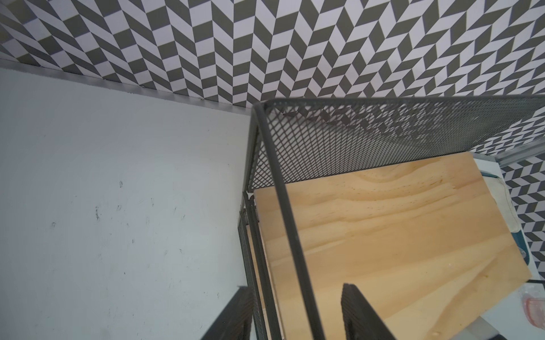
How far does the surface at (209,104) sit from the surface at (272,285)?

12.2 inches.

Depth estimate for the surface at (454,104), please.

5.6 inches.

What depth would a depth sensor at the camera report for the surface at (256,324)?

8.5 inches.

